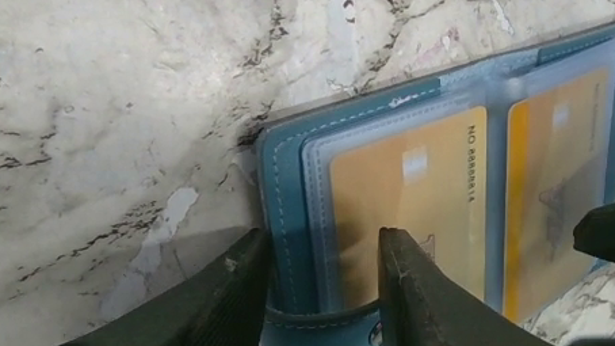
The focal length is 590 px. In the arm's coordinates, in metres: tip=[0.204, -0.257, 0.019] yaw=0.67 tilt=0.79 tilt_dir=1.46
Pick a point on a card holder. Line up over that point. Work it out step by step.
Card holder: at (323, 329)
Where the gripper would land: (321, 240)
Gap right in the picture ≈ -0.006 m
Gap up in the picture ≈ -0.019 m
Picture right, in the arm's axes = (cos(yaw), sin(yaw)) = (cos(0.67), sin(0.67)) = (0.784, 0.621)
Picture up, in the arm's axes = (-sin(yaw), cos(yaw)) = (-0.621, 0.784)
Move = gap right × picture right + gap up × picture up = -0.006 × (0.784, 0.621) + (-0.019) × (-0.621, 0.784) = (0.007, -0.019) m
Goal = tip + move = (0.204, -0.257) + (0.007, -0.019) = (0.211, -0.276) m
Length of the move = √(0.007² + (-0.019)²) = 0.02025 m
Lined up already (within 0.02 m)? 0.02025 ≥ 0.02, so no
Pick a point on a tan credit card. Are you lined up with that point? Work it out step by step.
Tan credit card: at (407, 181)
Where the gripper would land: (321, 240)
Gap right in the picture ≈ 0.028 m
Gap up in the picture ≈ 0.010 m
Picture right, in the arm's axes = (cos(yaw), sin(yaw)) = (cos(0.67), sin(0.67)) = (0.784, 0.621)
Picture up, in the arm's axes = (-sin(yaw), cos(yaw)) = (-0.621, 0.784)
Move = gap right × picture right + gap up × picture up = 0.028 × (0.784, 0.621) + 0.010 × (-0.621, 0.784) = (0.016, 0.025) m
Goal = tip + move = (0.204, -0.257) + (0.016, 0.025) = (0.220, -0.232) m
Length of the move = √(0.016² + 0.025²) = 0.030 m
Lined up (within 0.02 m)? 0.030 ≥ 0.02, so no
